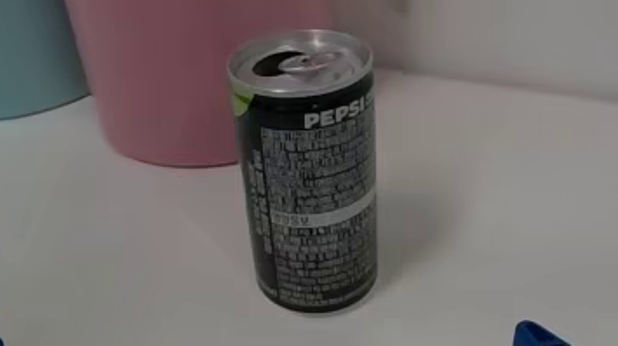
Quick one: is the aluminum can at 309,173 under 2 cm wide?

No.

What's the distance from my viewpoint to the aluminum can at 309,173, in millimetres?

Roughly 243 mm.

